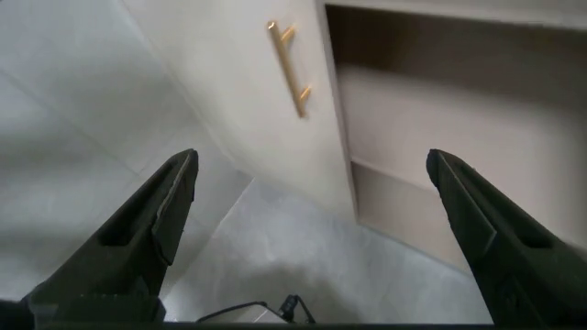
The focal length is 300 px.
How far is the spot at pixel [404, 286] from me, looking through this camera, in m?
Its depth is about 0.78 metres.

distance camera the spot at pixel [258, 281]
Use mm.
Around 895 millimetres.

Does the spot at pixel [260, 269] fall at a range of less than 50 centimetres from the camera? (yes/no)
No.

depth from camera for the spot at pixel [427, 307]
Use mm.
739 millimetres from the camera.

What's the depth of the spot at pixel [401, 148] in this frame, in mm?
Looks like 548 millimetres.

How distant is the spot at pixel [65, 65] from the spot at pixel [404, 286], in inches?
It's about 34 inches.

